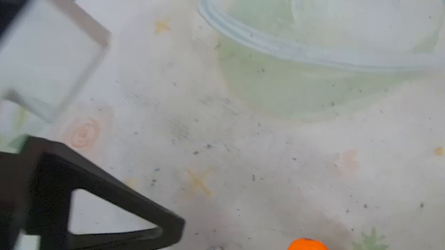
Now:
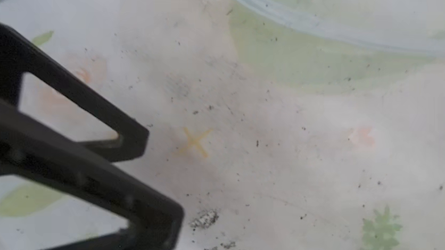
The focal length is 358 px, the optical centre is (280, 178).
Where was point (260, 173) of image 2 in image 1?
[258, 207]
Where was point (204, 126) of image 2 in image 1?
[205, 165]
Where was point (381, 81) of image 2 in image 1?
[362, 103]
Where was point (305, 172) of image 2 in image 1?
[298, 202]
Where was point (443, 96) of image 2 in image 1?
[421, 112]
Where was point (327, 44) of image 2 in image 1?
[310, 70]
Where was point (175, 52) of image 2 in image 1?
[172, 93]
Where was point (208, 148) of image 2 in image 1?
[210, 186]
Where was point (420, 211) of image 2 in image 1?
[404, 230]
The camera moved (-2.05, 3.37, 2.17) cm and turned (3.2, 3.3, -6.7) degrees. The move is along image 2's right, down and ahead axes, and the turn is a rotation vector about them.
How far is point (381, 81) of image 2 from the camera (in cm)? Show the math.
In image 1: (362, 103)
Lens distortion: small, but non-square pixels can throw off triangulation
Depth ≈ 25.6 cm
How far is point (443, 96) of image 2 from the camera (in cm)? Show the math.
In image 1: (421, 112)
Lens distortion: small, but non-square pixels can throw off triangulation
Depth ≈ 24.2 cm
